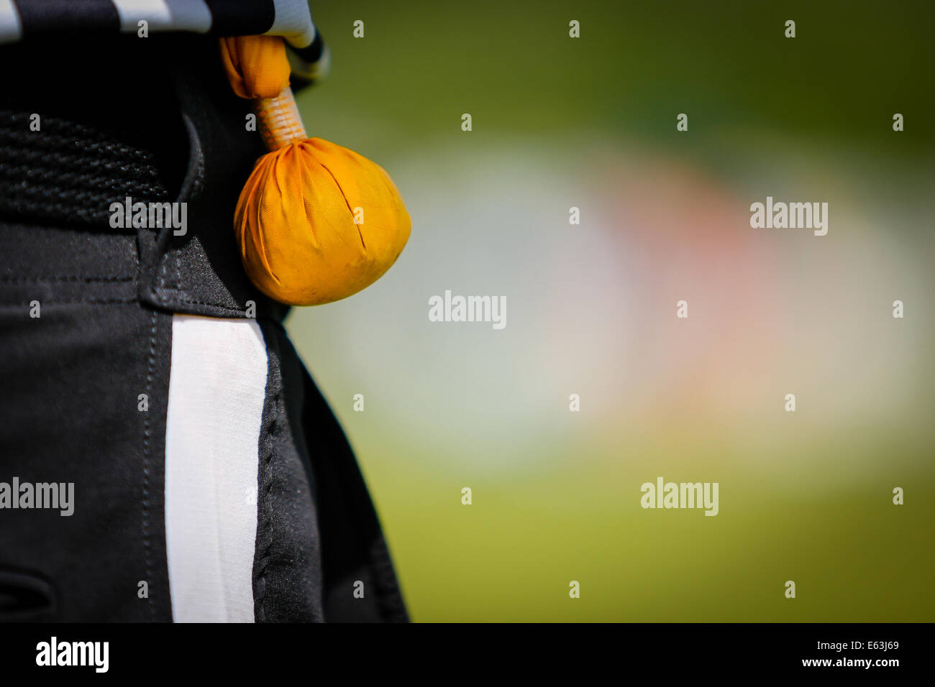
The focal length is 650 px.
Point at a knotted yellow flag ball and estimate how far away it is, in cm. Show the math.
Location: (307, 195)
Endpoints: (243, 37), (348, 295)
Apparent size = √((348 - 243)² + (295 - 37)²) = 279 px
Physical size ≈ 10.0 cm
Distance = focal length · physical size / apparent size = 650 · 10.0 / 279 = 23.3 cm
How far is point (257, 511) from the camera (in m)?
0.224
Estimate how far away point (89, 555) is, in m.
0.194
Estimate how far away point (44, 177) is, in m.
0.195
